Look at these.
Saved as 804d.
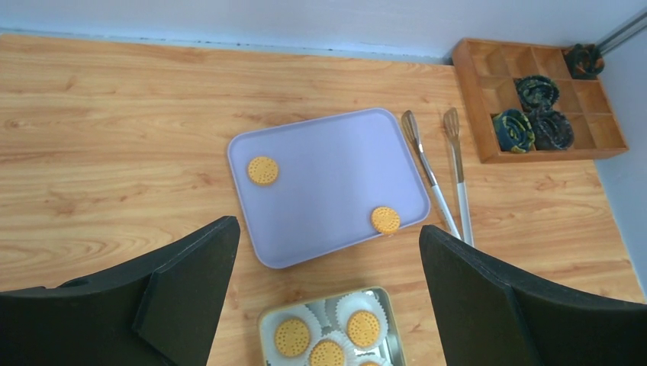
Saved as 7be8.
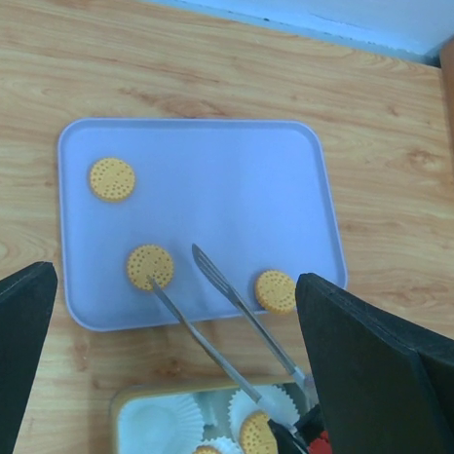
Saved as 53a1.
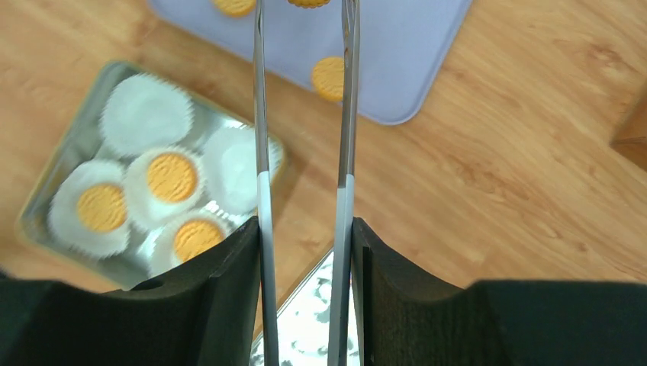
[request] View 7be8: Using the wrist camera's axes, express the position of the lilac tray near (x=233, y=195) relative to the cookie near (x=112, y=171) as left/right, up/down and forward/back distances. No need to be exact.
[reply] 131 mm right, 22 mm down, 32 mm forward
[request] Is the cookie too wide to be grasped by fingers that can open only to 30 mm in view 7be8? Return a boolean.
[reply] true
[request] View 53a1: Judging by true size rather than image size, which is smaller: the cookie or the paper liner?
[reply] the cookie
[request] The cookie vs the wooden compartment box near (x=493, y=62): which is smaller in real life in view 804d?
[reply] the cookie
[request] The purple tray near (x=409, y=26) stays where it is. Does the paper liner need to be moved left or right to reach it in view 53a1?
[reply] right
